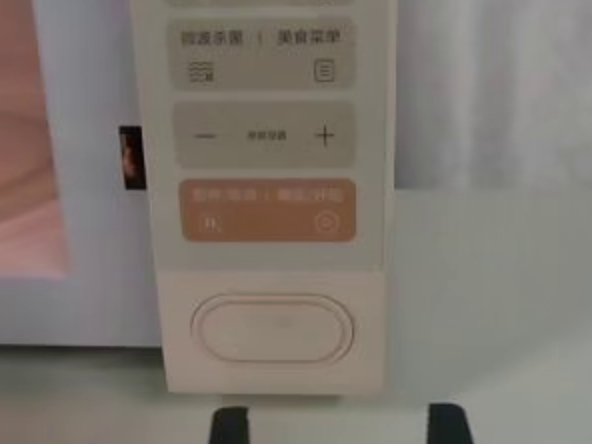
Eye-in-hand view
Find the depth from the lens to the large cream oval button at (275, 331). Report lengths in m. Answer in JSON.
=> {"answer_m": 0.28}
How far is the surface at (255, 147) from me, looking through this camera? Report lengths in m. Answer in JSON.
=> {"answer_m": 0.26}
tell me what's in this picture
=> a close-up of a cream appliance control panel that looks like a microwave's, with chinese-labelled buttons, an orange-brown one and an oval one at the bottom, and two dark gripper tips at the lower edge.
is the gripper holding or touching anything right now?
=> no, its jaws are open and empty.
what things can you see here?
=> control panel, buttons, pale surface, gripper tips
